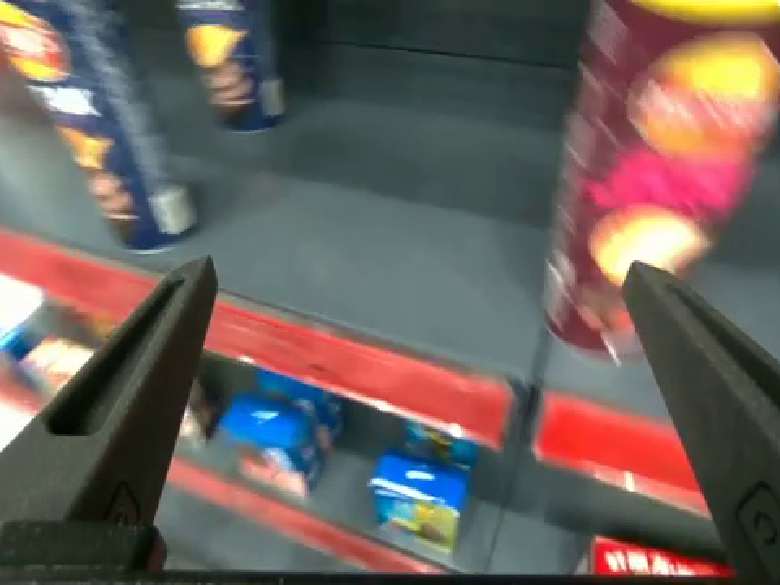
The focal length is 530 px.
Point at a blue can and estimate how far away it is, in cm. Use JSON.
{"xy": [60, 34], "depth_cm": 29.9}
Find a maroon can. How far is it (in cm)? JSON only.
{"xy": [686, 62], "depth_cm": 19.2}
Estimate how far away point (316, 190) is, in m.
0.459
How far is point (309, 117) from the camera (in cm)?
54.6
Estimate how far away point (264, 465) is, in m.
0.644
